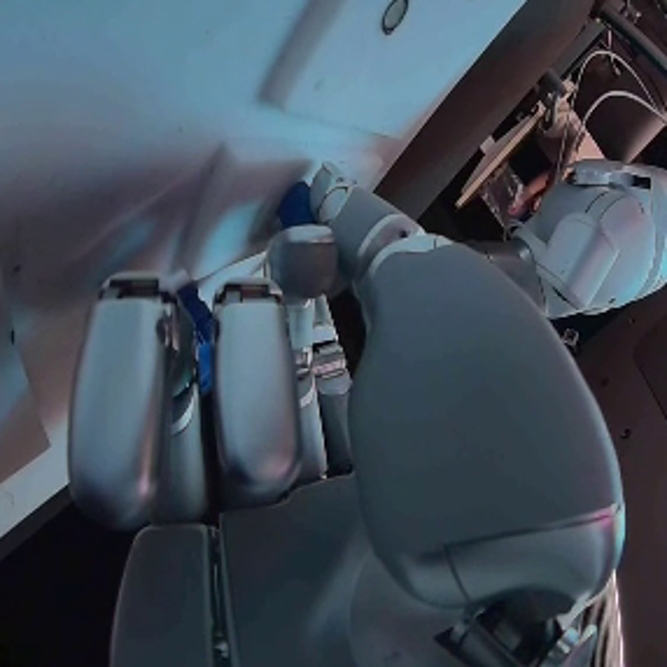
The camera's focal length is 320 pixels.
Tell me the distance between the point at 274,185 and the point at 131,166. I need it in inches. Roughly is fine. Approx. 2 inches.
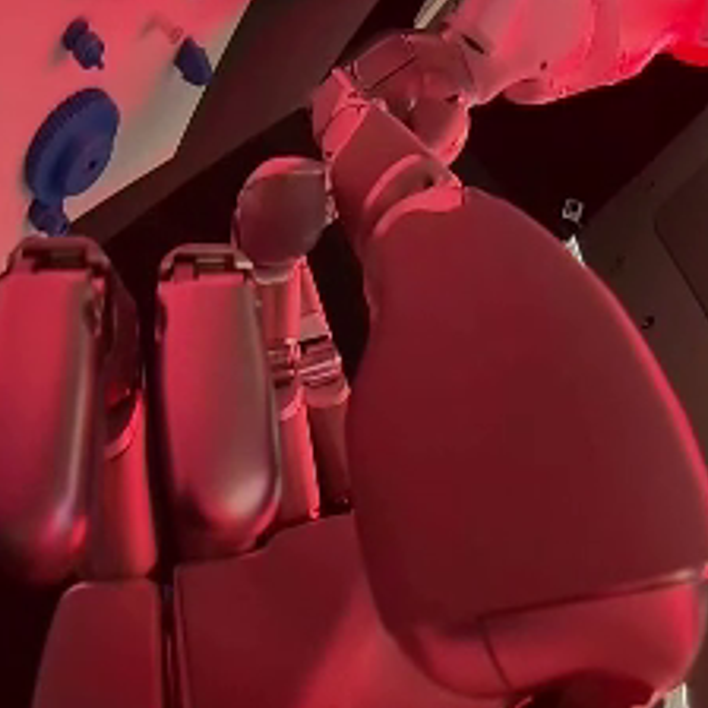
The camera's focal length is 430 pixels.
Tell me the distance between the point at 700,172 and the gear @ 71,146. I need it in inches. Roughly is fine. Approx. 123 inches.
